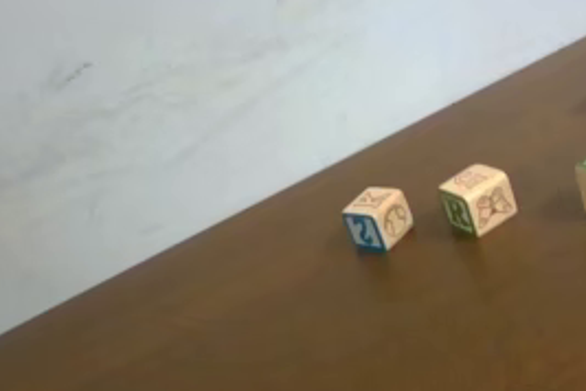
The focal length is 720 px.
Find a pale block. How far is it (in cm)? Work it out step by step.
Pixel: (477, 192)
Opposite edges: (449, 217), (509, 180)
Size in pixels = √((509 - 449)² + (217 - 180)²) = 70 px
Actual size ≈ 4.0 cm
Distance from the camera = focal length · actual size / size in pixels = 720 · 4.0 / 70 = 41.1 cm
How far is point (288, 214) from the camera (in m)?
0.583
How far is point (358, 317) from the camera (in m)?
0.426
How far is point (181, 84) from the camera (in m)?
0.579
